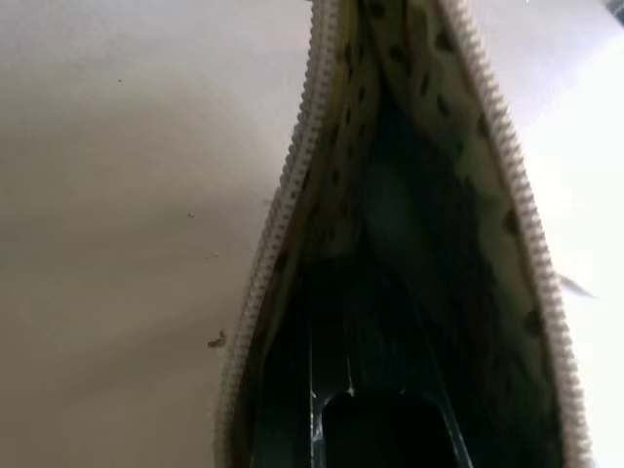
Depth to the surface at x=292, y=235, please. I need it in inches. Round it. About 2 inches
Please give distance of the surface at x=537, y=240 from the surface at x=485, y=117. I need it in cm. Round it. About 2 centimeters
